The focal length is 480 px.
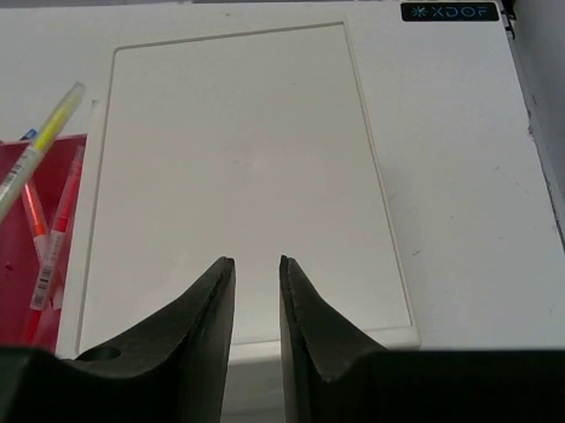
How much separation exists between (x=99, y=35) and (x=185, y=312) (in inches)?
22.26

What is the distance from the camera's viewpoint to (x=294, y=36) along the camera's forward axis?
318 millimetres

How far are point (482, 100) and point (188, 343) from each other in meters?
0.48

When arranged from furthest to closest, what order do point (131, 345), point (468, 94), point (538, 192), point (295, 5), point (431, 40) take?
point (295, 5)
point (431, 40)
point (468, 94)
point (538, 192)
point (131, 345)

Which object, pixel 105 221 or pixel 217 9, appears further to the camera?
pixel 217 9

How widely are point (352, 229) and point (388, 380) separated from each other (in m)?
0.20

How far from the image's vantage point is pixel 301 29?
1.052 ft

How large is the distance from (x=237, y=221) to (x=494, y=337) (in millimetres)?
242

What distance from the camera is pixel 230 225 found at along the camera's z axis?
24.9cm

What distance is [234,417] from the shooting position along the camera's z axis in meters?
0.35

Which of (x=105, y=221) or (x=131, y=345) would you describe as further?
(x=105, y=221)

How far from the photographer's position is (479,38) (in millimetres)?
535

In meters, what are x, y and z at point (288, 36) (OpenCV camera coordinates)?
(0.004, -0.117, 0.318)

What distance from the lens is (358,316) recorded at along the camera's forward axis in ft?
0.72

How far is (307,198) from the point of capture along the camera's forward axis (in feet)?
0.83

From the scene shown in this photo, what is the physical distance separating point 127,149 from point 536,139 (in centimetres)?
39.2

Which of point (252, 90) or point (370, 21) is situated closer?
point (252, 90)

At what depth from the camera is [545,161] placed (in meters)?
0.46

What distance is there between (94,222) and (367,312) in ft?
0.49

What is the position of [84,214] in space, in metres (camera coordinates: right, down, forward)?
(-0.109, 0.002, 0.258)

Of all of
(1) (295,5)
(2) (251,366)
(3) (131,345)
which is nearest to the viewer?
(3) (131,345)

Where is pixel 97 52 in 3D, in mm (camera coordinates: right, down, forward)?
(-219, -188, 557)

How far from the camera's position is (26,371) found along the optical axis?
38 millimetres
